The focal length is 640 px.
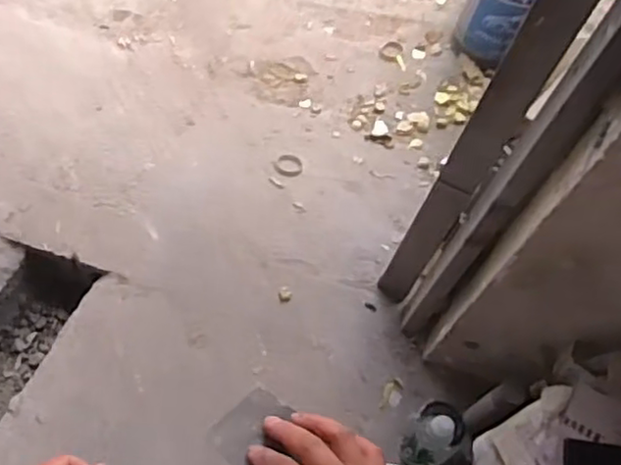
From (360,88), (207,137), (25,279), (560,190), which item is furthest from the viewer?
(360,88)

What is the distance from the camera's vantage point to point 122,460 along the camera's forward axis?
1346 mm

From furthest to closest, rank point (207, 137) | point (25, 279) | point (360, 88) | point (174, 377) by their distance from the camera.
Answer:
point (360, 88) → point (207, 137) → point (25, 279) → point (174, 377)

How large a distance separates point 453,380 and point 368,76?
4.083 ft

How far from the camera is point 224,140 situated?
80.32 inches

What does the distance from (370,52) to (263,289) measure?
117.2 cm

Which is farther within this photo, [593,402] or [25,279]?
[25,279]

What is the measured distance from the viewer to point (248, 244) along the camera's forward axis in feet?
5.743

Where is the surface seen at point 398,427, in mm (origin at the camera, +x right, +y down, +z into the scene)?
(202, 463, 1534)

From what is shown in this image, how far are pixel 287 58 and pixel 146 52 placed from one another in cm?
50.8

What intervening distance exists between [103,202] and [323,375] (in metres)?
0.764

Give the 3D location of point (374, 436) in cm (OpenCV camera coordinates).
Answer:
(14.5, 48.3, 152.1)

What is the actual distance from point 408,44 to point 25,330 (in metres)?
1.690

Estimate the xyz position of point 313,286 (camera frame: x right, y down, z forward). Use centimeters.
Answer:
(0.0, 14.4, 169.4)

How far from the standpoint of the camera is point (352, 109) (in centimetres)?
228.8

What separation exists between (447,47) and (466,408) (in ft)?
4.883

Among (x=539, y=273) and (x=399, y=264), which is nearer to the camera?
(x=539, y=273)

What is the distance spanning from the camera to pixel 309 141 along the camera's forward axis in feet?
6.902

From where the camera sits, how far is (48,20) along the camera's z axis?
228.5 cm

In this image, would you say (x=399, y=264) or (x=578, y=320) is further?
(x=399, y=264)

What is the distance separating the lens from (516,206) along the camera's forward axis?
117.6 cm

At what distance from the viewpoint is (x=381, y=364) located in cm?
160.9

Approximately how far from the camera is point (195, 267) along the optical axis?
1.682 metres
